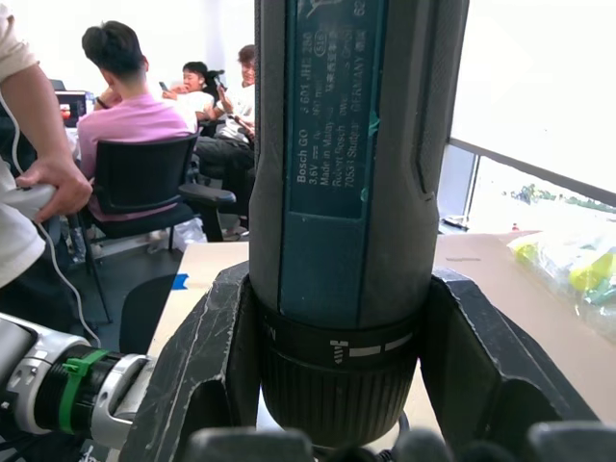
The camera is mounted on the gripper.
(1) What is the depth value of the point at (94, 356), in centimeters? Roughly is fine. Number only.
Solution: 27
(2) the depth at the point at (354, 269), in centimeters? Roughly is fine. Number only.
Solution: 7
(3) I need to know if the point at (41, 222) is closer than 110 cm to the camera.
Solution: yes
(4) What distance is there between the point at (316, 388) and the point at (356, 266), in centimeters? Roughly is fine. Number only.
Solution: 3
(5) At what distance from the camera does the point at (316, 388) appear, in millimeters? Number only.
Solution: 75
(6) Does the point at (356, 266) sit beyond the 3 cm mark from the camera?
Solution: yes
